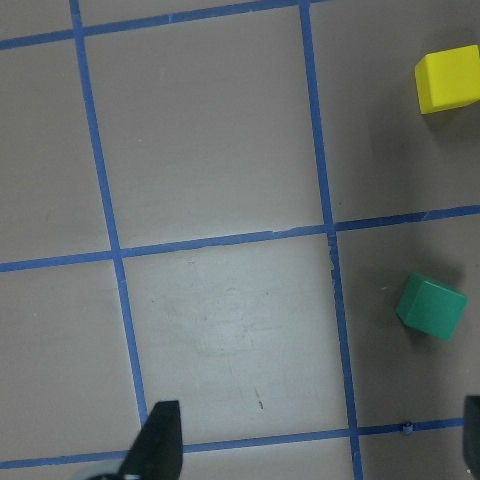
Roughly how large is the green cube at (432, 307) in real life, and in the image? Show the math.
Real size ≈ 6.0 cm
Edges: (403, 295), (459, 319)
Size in the image = √((459 - 403)² + (319 - 295)²) = 61 px
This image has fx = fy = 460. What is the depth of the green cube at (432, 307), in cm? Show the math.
Distance = focal length × real size / size in the image = 460 × 6.0 / 61 = 45.2 cm
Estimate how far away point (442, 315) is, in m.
0.463
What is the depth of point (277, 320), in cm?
52.4
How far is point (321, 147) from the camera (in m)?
0.498
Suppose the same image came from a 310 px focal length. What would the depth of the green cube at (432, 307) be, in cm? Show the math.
Distance = focal length × real size / size in the image = 310 × 6.0 / 61 = 30.5 cm
